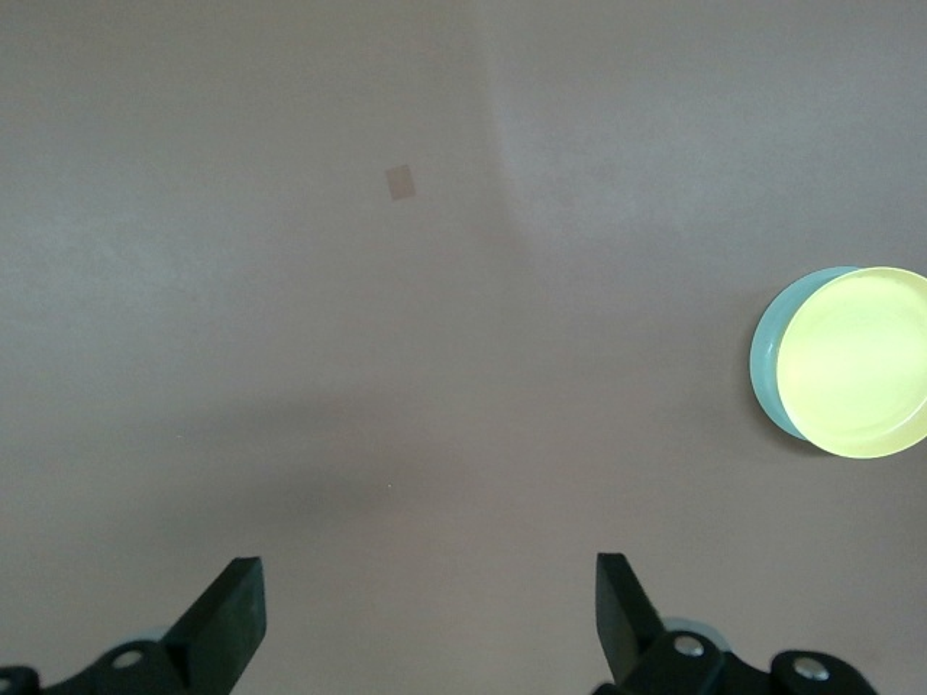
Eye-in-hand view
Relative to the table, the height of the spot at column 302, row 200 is 0 cm.
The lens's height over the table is 56 cm.
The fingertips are 40 cm off the table.
